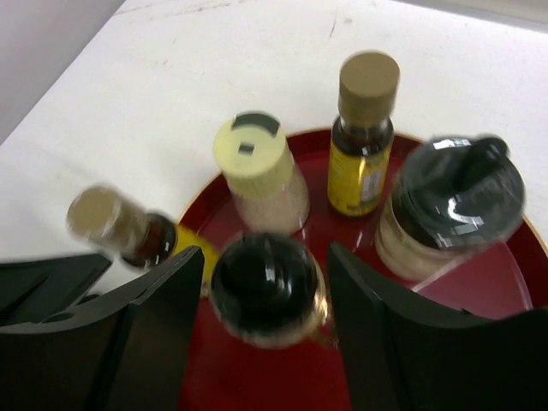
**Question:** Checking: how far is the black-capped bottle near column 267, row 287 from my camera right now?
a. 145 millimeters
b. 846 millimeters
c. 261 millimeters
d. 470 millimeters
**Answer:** a

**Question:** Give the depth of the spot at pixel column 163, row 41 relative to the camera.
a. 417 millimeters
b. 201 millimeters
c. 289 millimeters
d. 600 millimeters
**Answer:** a

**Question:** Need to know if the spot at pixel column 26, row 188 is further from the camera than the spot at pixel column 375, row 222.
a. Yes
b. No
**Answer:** a

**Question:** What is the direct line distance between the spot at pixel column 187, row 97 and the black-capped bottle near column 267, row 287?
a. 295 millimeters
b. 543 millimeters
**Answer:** a

